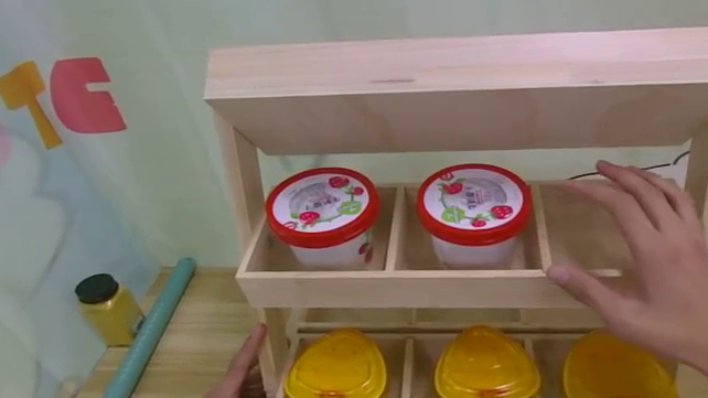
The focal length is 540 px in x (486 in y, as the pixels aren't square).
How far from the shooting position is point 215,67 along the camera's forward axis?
0.421 meters

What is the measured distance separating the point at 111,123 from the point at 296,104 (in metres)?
0.332

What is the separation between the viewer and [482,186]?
459 mm

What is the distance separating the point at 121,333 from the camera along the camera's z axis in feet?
2.211

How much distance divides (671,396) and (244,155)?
1.461 ft

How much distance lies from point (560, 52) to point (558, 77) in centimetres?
2.1

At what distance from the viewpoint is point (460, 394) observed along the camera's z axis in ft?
1.548

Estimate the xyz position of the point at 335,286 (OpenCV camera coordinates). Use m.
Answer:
(-0.014, 0.082, 0.456)

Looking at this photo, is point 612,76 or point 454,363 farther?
point 454,363

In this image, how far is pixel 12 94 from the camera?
1.827ft

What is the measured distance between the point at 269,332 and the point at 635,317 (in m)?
0.346

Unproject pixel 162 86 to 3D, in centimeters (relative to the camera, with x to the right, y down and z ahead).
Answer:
(-21.3, -14.1, 64.0)

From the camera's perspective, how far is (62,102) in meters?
0.635

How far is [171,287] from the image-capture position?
0.743 meters

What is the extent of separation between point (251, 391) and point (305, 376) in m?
0.140

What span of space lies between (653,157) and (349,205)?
39.8 centimetres

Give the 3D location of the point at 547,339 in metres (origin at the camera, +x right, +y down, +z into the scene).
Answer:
(0.208, 0.168, 0.557)

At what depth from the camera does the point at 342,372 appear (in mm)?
499

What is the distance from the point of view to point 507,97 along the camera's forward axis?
0.398 meters

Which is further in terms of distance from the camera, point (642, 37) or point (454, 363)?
point (454, 363)
